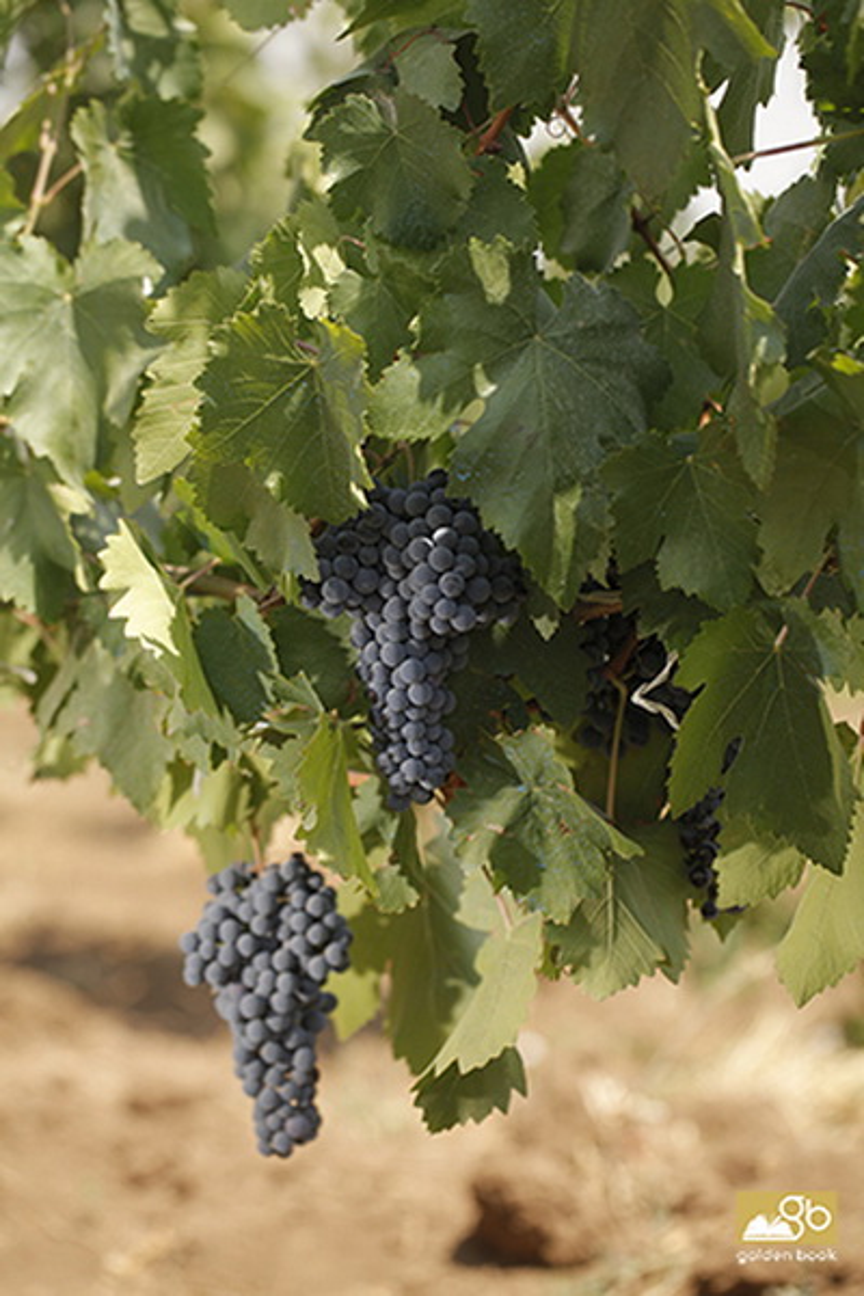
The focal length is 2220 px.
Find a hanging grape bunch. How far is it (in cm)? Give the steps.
Position in the image: (413, 616)
Endpoints: (405, 806), (417, 482)
Span in the image = √((417 - 405)² + (806 - 482)²) = 324 px
Real span ≈ 16.6 cm
Distance from the camera = focal length · real span / span in the image = 2220 · 16.6 / 324 = 113.7 cm
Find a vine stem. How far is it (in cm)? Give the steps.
Position in the image: (616, 750)
Endpoints: (610, 821), (621, 681)
Span in the image = √((621 - 610)² + (821 - 681)²) = 140 px
Real span ≈ 7.9 cm
Distance from the camera = focal length · real span / span in the image = 2220 · 7.9 / 140 = 125.3 cm
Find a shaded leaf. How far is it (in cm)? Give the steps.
Position in the image: (770, 731)
Endpoints: (724, 616), (834, 871)
Span in the image = √((834 - 724)² + (871 - 616)²) = 278 px
Real span ≈ 13.6 cm
Distance from the camera = focal length · real span / span in the image = 2220 · 13.6 / 278 = 108.6 cm
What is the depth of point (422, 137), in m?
1.114
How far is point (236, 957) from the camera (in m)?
1.411
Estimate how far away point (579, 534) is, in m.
1.074
